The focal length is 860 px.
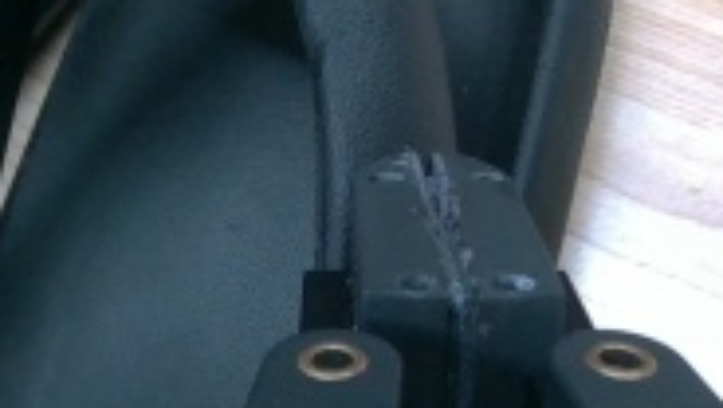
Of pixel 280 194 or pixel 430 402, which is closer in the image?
pixel 430 402

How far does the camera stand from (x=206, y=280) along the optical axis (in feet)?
0.571

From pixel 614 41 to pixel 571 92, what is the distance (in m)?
0.028

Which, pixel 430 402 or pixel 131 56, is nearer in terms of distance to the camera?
pixel 430 402

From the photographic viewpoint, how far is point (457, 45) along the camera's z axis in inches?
6.97

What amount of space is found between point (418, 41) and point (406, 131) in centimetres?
1.4

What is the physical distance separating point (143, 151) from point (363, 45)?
0.089m

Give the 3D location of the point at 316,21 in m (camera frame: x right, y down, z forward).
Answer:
(-0.006, -0.025, 0.118)

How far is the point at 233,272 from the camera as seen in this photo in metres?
0.173

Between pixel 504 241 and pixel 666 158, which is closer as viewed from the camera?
pixel 504 241

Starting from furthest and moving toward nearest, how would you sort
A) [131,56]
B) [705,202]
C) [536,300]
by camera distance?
1. [131,56]
2. [705,202]
3. [536,300]

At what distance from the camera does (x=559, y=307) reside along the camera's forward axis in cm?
7.9

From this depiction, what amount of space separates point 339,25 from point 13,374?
0.111 m

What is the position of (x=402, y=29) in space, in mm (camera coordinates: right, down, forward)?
(6, -24, 119)

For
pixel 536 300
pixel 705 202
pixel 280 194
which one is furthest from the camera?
pixel 280 194

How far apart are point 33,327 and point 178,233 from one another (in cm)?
3.7

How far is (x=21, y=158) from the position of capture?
0.659 ft

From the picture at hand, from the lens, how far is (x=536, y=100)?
150mm

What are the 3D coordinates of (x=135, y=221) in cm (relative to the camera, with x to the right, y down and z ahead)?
(-4.9, 0.4, 18.4)

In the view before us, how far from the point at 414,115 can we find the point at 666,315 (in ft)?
0.216

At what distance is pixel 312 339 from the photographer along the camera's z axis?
2.93 inches

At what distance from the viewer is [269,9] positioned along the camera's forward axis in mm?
193

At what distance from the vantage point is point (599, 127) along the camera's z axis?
0.168m
